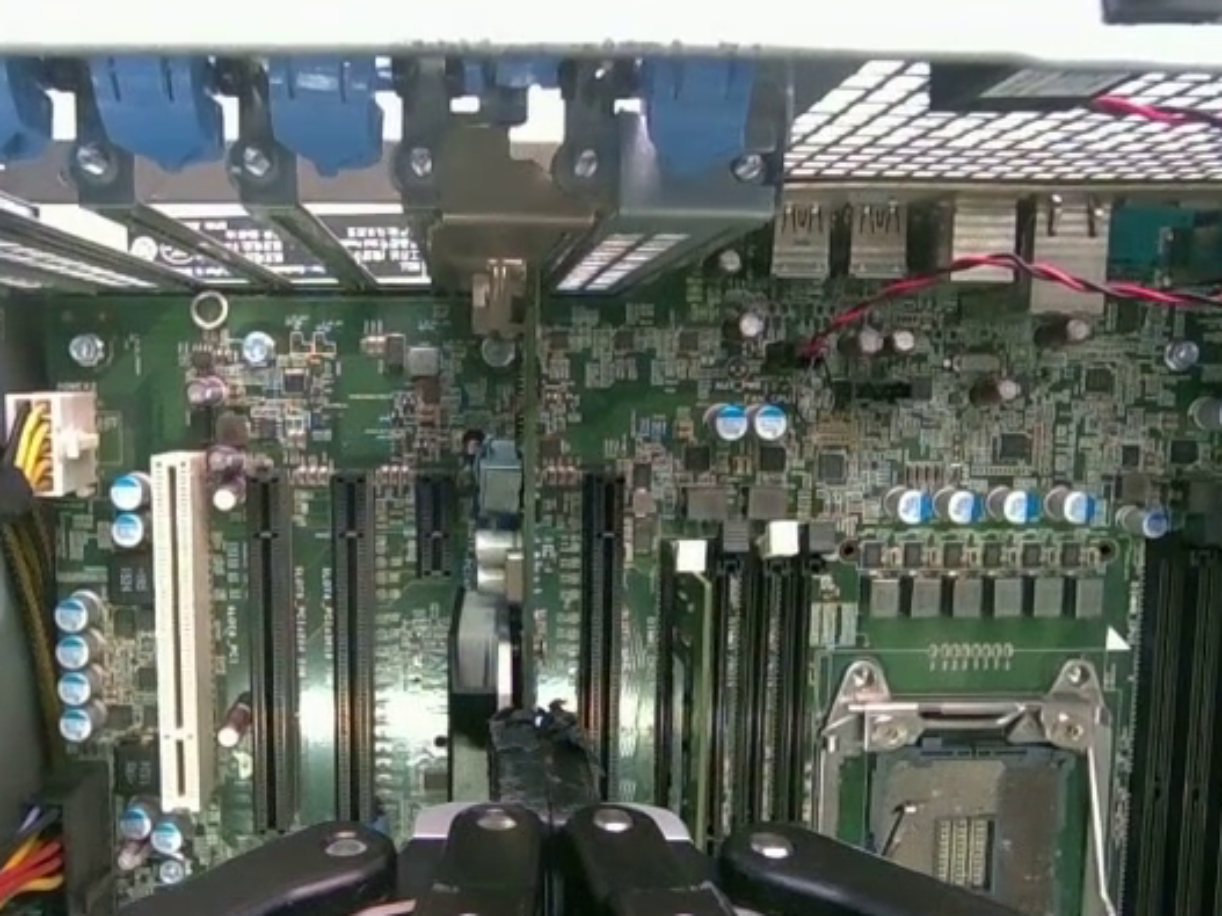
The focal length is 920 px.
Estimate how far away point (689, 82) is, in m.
0.10
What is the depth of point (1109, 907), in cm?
23.4
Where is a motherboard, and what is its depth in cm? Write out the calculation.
Position in the image: (819, 571)
Edges: (60, 558), (1144, 605)
Apparent span = √((1144 − 60)² + (605 − 558)²) = 1085 px
Physical span ≈ 27.4 cm
Depth = focal length × physical span ÷ apparent span = 920 × 27.4 ÷ 1085 = 23.2 cm
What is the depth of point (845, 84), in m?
0.13
